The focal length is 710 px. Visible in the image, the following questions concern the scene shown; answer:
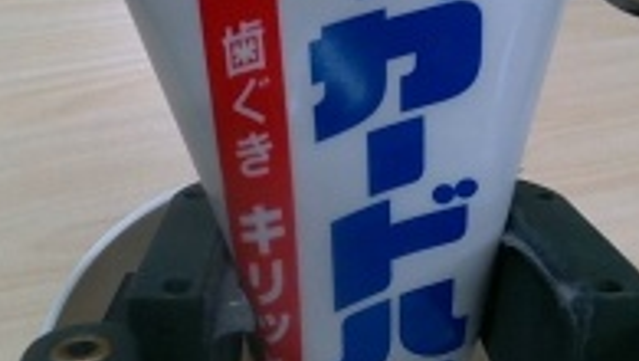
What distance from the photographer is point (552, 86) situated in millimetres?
303

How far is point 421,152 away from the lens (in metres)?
0.075

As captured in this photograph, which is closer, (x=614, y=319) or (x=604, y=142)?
(x=614, y=319)

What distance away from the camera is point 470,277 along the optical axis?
8.5 centimetres

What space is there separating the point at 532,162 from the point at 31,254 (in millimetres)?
180

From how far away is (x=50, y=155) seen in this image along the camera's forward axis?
24.3 centimetres

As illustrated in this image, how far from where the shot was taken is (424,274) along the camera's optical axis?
82 millimetres

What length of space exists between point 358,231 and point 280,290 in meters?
0.011

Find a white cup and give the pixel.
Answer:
(93, 270)

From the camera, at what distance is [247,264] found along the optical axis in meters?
0.080

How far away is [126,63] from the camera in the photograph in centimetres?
28.0

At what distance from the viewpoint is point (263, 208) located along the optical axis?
0.248 feet

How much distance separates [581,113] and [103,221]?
0.193 meters

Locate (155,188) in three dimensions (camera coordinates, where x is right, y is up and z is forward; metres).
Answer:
(-0.056, -0.003, 0.240)

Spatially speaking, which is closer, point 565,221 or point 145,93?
point 565,221

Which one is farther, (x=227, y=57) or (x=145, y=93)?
(x=145, y=93)

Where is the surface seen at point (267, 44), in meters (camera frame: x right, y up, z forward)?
(-0.005, 0.013, 0.066)
